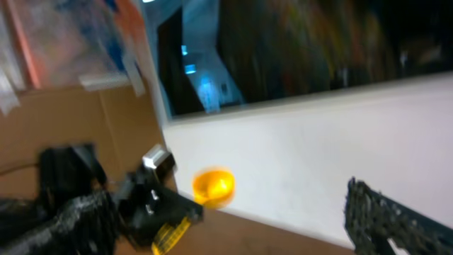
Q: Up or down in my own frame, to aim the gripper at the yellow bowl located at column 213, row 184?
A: down
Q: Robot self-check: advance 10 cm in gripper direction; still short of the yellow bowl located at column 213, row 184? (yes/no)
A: yes
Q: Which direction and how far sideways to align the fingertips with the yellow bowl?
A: left by 1.8 cm
